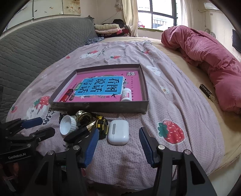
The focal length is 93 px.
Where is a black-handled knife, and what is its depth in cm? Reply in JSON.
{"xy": [78, 133], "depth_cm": 17.9}
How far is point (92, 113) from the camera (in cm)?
21.8
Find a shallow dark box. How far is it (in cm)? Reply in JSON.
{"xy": [98, 106], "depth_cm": 22.1}
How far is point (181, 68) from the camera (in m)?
0.432
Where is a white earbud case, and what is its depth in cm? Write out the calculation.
Pixel: (118, 132)
Endpoints: (107, 132), (129, 132)
Size in pixels = 129 − 107 = 22 px
Physical size ≈ 4.3 cm
Depth = focal length × physical size ÷ size in pixels = 93 × 4.3 ÷ 22 = 18.2 cm
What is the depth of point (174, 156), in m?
0.063
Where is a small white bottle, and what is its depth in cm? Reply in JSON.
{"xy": [126, 94], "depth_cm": 22.3}
